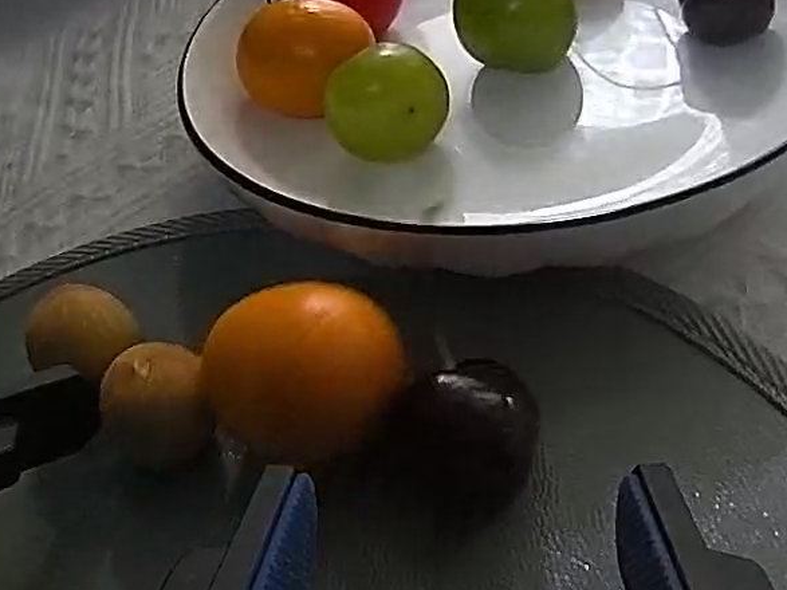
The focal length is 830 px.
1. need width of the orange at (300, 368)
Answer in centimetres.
roughly 3.3 centimetres
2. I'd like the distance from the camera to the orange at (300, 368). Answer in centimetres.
roughly 13.5 centimetres
